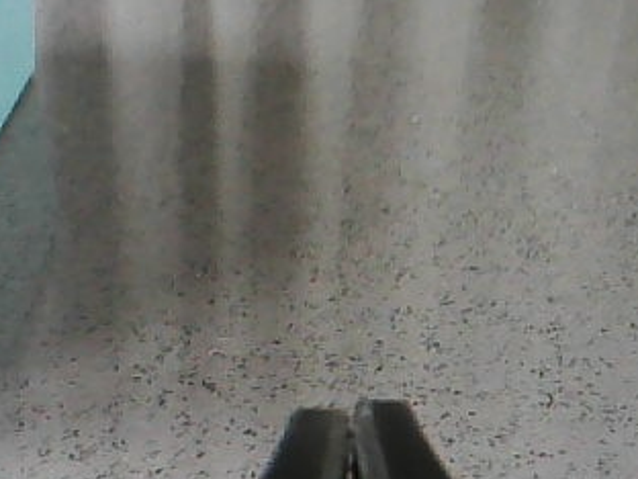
> how far between the spot at pixel x=66, y=332 and the spot at pixel x=502, y=136
(in m)
0.248 m
> Guess how far the spot at pixel x=68, y=254 is from the lens. (in m)
0.413 m
> Quick check: how far is the spot at pixel x=187, y=228 from the spot at pixel x=309, y=140 (m)?
0.101 m
> Please verify whether the lens is less than 0.9 m from the spot at pixel x=309, y=140. Return a boolean.
true
